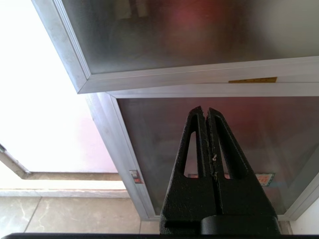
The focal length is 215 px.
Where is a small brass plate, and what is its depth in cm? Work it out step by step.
Position in the image: (253, 80)
Edges: (230, 83), (276, 79)
Apparent size = √((276 - 230)² + (83 - 79)²) = 46 px
True size ≈ 8.8 cm
Distance from the camera = focal length × true size / apparent size = 215 × 8.8 / 46 = 41.1 cm
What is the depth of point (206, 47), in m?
0.370
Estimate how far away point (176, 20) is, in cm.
33.8
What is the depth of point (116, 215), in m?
1.134
